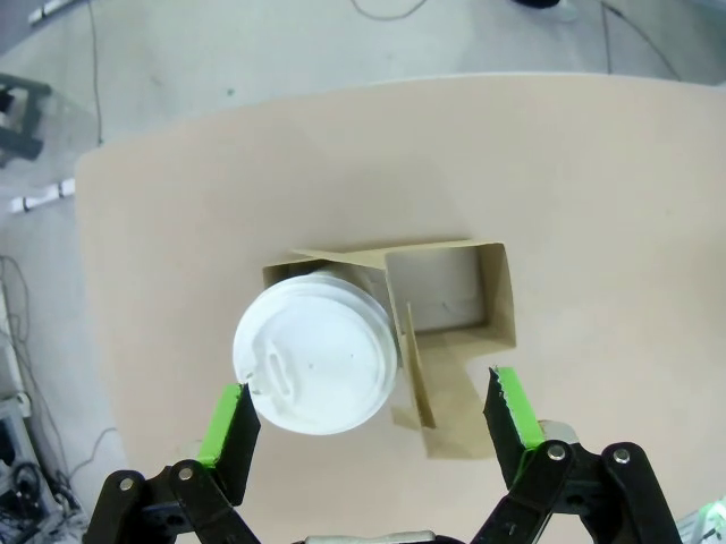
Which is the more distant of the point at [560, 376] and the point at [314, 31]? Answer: The point at [314, 31]
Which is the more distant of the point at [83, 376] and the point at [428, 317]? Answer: The point at [83, 376]
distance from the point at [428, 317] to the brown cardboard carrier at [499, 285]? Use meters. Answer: 0.075 m
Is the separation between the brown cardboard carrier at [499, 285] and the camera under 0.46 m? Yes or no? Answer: Yes
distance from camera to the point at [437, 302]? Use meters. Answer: 0.385 m
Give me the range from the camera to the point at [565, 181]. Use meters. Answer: 0.374 m
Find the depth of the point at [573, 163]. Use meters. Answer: 0.372 m
